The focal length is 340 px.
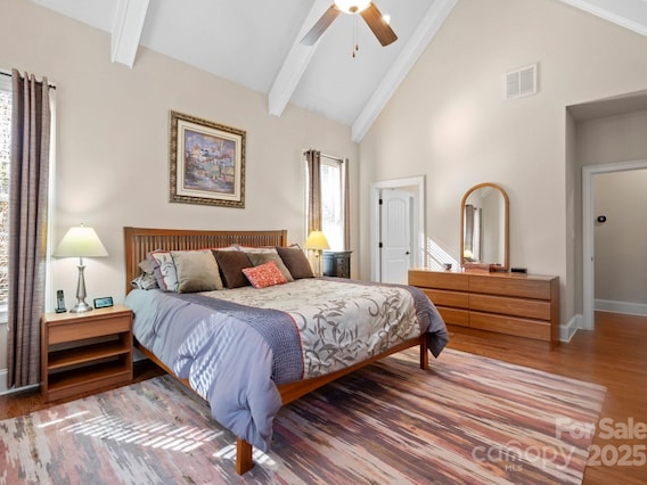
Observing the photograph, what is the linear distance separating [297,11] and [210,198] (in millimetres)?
2365

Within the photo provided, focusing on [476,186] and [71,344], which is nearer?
[71,344]

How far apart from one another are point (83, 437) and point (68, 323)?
874 millimetres

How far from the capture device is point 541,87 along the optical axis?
4.22 meters

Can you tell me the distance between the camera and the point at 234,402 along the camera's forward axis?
1676mm

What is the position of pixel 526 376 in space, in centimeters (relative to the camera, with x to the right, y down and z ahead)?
(173, 115, 299)

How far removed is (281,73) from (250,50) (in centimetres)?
53

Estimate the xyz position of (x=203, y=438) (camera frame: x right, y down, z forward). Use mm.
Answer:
(-722, 1173, 1995)

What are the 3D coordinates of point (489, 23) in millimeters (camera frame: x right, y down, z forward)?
(2174, -2893, 4568)

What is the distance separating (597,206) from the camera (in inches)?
221

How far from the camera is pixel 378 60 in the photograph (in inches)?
201

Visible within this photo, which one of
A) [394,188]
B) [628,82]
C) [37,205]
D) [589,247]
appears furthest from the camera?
[394,188]

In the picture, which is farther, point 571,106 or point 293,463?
point 571,106

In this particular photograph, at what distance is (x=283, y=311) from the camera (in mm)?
2093

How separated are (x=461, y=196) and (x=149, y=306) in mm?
4226

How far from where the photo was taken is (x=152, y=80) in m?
3.40

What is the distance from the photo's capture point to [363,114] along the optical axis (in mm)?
5744

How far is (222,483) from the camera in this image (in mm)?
1637

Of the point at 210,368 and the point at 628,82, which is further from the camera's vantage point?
the point at 628,82

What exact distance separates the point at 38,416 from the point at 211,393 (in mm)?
1413

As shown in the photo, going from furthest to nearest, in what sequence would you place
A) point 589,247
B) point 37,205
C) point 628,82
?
point 589,247 > point 628,82 > point 37,205

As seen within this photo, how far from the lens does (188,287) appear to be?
9.30ft

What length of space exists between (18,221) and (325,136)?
4.05 m
